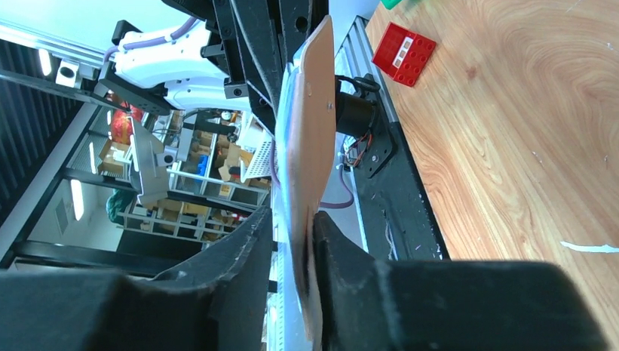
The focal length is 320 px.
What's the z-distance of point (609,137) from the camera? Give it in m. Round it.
It's about 0.22 meters away.
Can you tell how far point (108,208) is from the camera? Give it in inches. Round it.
Maybe 170 inches.
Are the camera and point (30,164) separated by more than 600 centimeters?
No.
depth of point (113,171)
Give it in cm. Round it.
It's roughly 412 centimeters from the lens.
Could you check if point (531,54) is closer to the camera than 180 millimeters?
No.
